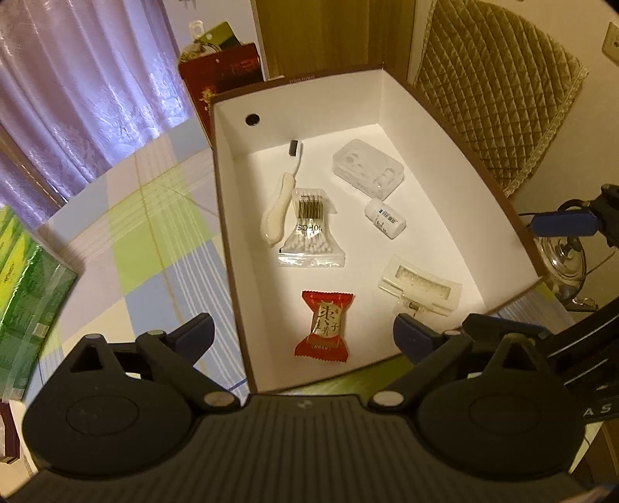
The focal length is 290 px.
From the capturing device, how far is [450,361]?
7.5 centimetres

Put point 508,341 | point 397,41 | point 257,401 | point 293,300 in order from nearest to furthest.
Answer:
point 257,401
point 508,341
point 293,300
point 397,41

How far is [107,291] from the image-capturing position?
0.330 metres

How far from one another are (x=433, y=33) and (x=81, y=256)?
905 mm

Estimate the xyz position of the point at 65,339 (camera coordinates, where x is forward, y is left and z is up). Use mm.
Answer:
(295, 347, -134)

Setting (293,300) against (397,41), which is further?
(397,41)

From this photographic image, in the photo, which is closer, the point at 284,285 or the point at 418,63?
the point at 284,285

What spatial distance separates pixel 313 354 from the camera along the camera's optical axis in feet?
0.865

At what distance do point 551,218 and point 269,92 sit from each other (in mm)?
340

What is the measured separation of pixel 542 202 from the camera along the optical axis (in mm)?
608

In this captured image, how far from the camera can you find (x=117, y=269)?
345 millimetres

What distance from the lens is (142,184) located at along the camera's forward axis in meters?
0.419

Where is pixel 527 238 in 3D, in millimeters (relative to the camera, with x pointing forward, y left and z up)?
(193, -191, 8)

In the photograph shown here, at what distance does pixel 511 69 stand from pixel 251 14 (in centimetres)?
57.3

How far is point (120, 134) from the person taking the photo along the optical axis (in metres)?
1.115

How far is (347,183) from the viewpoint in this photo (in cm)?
37.7

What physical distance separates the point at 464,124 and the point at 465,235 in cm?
53.1

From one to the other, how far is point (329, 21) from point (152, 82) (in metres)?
0.953

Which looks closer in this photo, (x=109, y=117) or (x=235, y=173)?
(x=235, y=173)

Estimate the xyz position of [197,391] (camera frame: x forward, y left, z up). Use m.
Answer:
(0.062, 0.026, -0.036)

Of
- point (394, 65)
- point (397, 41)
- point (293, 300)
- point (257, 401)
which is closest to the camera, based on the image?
point (257, 401)

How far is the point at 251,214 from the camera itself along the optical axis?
1.182 feet

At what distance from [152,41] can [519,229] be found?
137.4 centimetres
